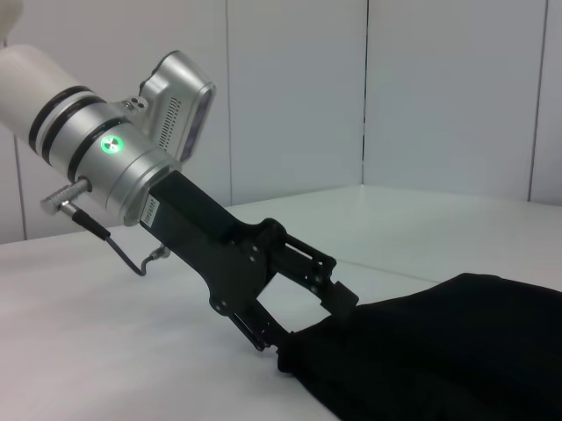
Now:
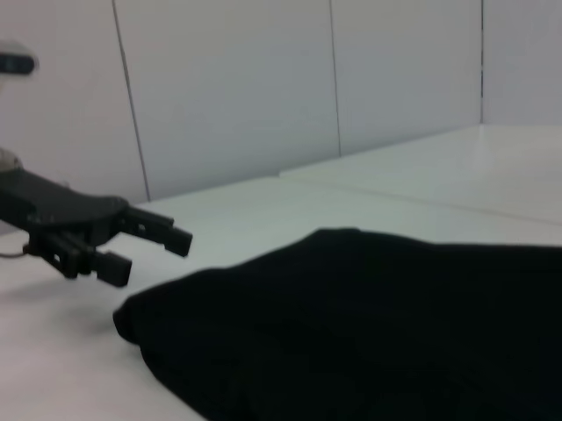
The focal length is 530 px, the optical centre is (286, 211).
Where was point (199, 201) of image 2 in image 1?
[81, 242]
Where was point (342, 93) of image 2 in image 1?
[236, 146]
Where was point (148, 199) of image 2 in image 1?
[24, 238]
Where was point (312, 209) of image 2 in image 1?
hidden
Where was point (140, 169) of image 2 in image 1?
[19, 206]
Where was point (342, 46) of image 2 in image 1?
[239, 102]
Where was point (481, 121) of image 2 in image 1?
[362, 182]
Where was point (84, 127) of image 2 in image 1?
out of view
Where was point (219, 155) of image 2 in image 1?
hidden
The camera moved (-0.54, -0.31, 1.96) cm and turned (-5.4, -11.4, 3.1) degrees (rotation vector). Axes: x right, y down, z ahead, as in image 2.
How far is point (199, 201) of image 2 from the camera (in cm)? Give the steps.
Match in image 1: (81, 242)
Lens distortion: small
Corrected for the turn = (81, 242) rotated by (5.4, 11.4, -3.1) degrees = (196, 199)
Disparity in x = 196 - 199 = -3 px, too small to triangulate
Depth ≈ 79.1 cm
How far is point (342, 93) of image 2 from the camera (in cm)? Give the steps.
Match in image 1: (236, 146)
Lens distortion: small
Corrected for the turn = (236, 146) rotated by (5.4, 11.4, -3.1) degrees = (337, 94)
Disparity in x = 337 - 342 = -5 px, too small to triangulate
Depth ≈ 104.0 cm
